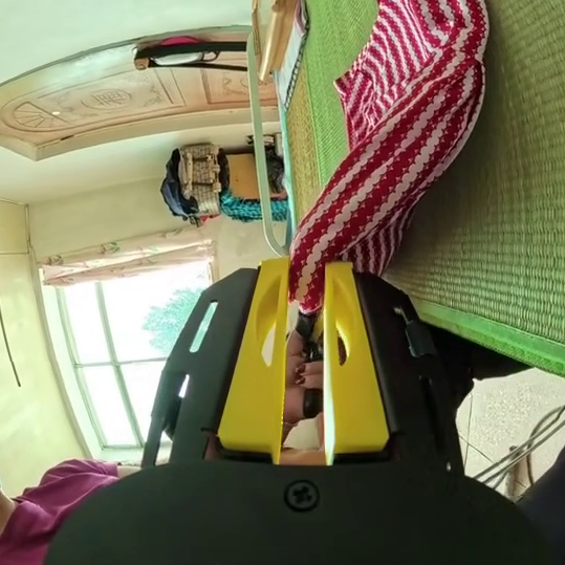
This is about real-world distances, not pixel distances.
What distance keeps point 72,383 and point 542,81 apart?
4775mm

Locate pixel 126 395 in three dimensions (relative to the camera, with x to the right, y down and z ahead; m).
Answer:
(-2.166, 1.556, 3.614)

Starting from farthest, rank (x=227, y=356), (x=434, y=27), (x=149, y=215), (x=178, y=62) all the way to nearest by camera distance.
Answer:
(x=149, y=215)
(x=178, y=62)
(x=434, y=27)
(x=227, y=356)

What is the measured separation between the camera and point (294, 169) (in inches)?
33.79

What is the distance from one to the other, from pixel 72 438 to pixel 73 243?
9.002 feet

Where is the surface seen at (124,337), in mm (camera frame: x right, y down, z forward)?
(-2024, 699, 3455)

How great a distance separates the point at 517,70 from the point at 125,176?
10.712 ft

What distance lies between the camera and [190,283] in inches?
130.97

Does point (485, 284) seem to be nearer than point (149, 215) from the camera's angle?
Yes

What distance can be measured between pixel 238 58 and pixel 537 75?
1330 millimetres

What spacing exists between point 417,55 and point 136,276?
11.038 feet

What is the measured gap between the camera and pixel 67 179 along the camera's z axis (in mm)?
2408

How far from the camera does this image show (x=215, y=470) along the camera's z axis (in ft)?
0.17

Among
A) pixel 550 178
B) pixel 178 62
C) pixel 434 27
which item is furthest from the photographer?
pixel 178 62

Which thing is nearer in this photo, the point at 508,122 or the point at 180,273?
the point at 508,122

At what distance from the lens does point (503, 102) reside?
15.3 centimetres

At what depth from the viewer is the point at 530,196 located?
0.15 meters

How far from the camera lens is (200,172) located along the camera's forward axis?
219.6cm

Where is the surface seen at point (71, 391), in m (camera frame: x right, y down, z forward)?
(-2.943, 1.518, 3.378)

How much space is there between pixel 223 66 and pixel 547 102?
4.572 ft

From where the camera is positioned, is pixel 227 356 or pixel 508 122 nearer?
pixel 227 356

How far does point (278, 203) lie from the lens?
8.467ft

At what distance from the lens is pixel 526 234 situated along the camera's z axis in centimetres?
16.0
